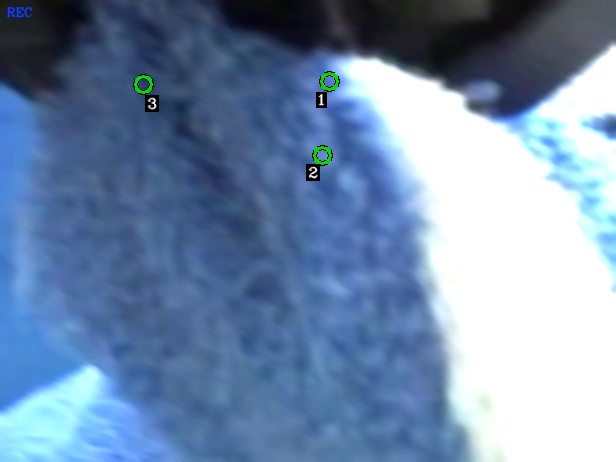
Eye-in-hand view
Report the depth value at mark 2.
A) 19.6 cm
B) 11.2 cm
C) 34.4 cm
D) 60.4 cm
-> B
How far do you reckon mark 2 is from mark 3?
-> 2.2 cm
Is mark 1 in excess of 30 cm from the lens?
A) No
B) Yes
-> A
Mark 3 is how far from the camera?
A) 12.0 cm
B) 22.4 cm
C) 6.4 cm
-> A
